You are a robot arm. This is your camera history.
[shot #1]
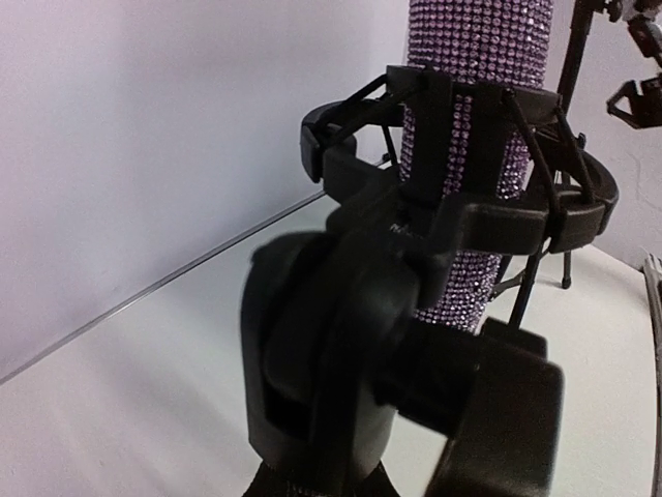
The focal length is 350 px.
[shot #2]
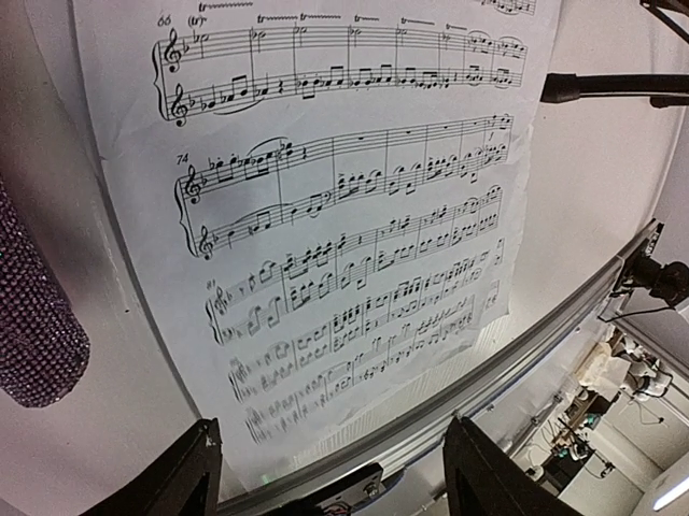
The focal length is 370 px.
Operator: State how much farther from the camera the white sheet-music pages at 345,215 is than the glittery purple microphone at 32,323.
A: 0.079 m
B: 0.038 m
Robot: A
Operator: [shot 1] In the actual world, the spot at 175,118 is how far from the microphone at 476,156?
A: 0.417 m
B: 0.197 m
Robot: A
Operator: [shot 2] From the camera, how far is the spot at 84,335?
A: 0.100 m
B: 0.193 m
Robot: A
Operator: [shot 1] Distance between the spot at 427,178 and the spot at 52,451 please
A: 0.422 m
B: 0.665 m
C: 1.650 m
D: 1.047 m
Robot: A
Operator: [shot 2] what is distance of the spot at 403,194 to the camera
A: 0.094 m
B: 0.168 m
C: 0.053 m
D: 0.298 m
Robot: B
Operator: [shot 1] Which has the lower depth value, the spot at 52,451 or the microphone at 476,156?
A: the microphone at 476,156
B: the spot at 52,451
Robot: A
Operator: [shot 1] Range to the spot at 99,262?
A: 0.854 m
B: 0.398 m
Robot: B
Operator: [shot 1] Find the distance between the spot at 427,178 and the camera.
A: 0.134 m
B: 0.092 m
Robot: B
